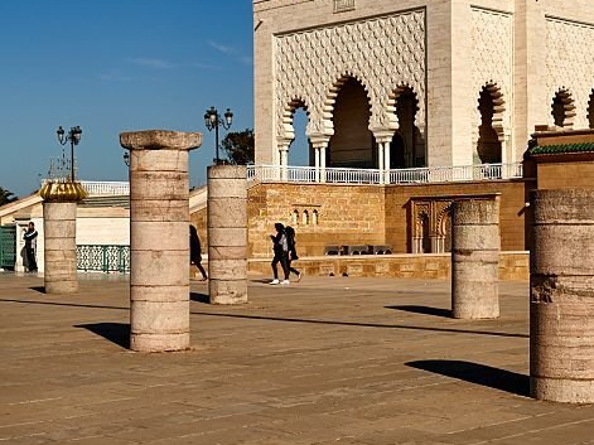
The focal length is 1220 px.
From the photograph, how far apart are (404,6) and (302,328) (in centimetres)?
2419

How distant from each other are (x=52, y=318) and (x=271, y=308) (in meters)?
2.83

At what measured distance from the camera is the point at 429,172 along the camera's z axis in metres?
33.0

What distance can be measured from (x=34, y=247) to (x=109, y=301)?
1114 centimetres

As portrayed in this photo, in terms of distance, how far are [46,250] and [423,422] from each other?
14.2 m

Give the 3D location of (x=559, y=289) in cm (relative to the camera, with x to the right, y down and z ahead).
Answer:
(164, 42, 755)

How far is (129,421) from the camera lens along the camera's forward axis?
717 centimetres

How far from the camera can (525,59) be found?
1408 inches

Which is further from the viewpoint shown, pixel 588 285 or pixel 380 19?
pixel 380 19

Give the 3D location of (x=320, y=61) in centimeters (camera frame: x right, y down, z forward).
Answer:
(76, -508, 3818)

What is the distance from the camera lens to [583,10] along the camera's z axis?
37543 mm

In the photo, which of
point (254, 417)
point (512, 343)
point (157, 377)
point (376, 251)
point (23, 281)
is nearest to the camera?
point (254, 417)

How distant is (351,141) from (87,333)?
97.2 ft

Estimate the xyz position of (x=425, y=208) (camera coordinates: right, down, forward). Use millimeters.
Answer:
(3451, -372, 32517)

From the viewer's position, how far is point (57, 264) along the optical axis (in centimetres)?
2001

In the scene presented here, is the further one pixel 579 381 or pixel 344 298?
pixel 344 298

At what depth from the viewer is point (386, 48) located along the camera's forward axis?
36322 millimetres

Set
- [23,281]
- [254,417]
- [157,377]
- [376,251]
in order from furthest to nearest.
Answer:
[376,251] > [23,281] > [157,377] > [254,417]

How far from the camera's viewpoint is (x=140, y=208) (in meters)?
11.3

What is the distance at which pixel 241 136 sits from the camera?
226ft

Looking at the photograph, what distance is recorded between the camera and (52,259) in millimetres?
20031

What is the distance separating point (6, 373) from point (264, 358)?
207cm

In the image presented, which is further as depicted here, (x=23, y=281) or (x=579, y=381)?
(x=23, y=281)
